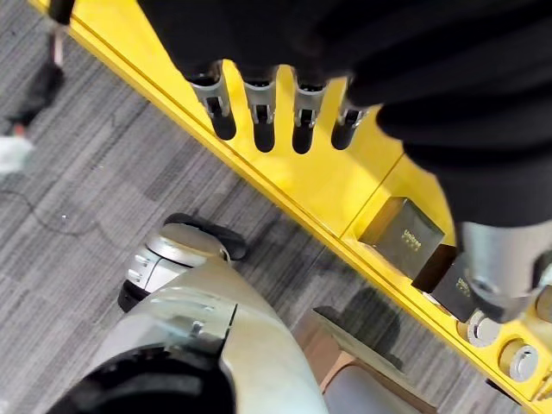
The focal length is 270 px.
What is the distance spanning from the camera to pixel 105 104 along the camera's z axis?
0.60 meters

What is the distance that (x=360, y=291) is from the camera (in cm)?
77.4

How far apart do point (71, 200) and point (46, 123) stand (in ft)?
0.56

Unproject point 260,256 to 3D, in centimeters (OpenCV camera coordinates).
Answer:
(-5.4, 8.8, 70.3)

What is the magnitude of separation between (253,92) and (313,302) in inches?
26.95

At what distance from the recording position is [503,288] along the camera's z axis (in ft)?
0.25

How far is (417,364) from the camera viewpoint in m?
0.84

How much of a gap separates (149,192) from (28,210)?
25.5 centimetres

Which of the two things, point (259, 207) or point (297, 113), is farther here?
point (259, 207)

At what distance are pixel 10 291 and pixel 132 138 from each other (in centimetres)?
43.9

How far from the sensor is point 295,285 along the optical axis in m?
0.73

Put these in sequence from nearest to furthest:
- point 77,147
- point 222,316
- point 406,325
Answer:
point 222,316
point 77,147
point 406,325

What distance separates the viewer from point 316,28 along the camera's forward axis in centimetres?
6.0

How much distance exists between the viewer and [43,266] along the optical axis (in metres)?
0.61

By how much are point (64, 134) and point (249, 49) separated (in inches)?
27.90

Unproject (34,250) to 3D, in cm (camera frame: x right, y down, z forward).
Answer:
(-55.5, 6.1, 60.4)

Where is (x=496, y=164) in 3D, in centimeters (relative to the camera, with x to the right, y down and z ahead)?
(4.4, -1.2, 5.5)

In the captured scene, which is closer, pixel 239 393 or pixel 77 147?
pixel 239 393

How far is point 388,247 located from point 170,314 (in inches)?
10.89

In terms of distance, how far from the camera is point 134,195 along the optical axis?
628mm

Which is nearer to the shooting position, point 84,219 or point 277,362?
point 277,362

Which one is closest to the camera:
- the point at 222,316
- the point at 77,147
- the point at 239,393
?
the point at 239,393

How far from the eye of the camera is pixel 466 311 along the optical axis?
35.6cm
